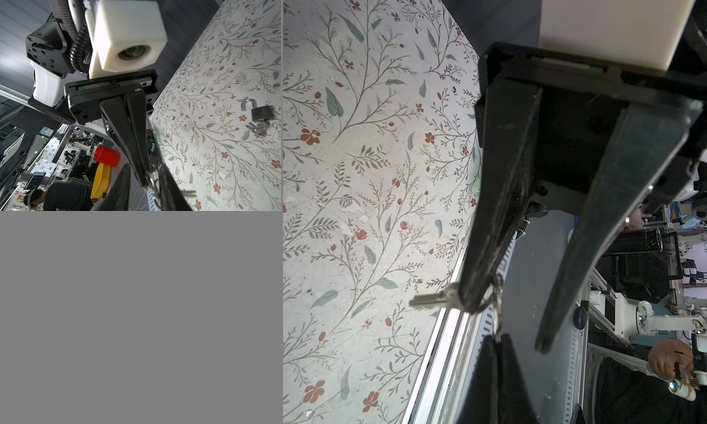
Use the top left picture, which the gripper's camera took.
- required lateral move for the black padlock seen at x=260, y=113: Right.
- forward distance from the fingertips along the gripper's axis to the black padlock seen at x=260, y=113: 0.155m.
